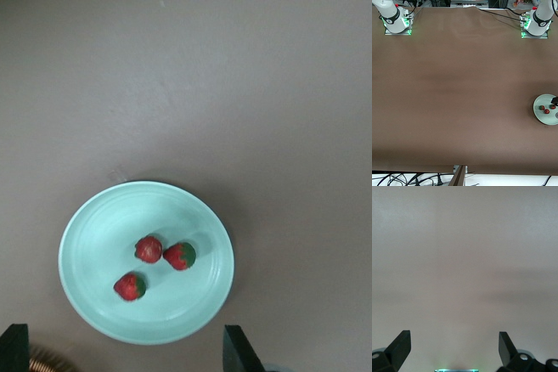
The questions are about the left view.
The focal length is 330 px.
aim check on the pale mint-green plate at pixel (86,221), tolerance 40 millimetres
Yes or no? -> no
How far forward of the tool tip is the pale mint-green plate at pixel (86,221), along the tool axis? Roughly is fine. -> About 21 centimetres.
